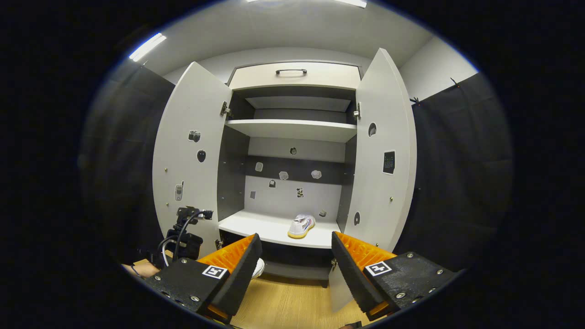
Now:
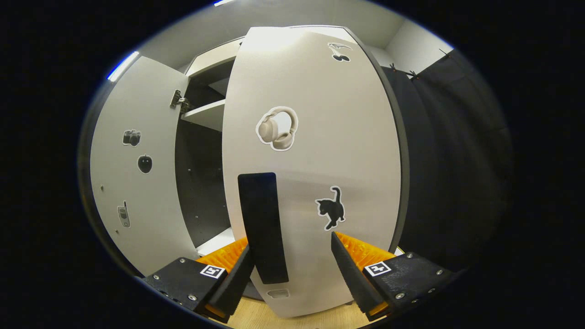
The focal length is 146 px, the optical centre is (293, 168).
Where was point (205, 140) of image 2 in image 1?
[238, 141]
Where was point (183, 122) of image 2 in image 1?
[226, 127]
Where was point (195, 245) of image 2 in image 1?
[218, 220]
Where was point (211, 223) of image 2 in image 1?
[229, 204]
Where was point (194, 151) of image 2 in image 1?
[230, 149]
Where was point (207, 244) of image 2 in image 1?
[225, 220]
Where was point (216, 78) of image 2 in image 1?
[253, 95]
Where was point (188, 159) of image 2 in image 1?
[226, 155]
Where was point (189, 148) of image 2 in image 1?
[228, 147]
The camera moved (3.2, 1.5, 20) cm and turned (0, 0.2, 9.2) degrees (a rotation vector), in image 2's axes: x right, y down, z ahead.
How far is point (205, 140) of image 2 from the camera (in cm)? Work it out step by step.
Match in image 1: (238, 141)
Lens distortion: too large to triangulate
Depth ~ 44.3 cm
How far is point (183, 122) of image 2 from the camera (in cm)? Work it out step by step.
Match in image 1: (226, 127)
Lens distortion: too large to triangulate
Depth ~ 32.6 cm
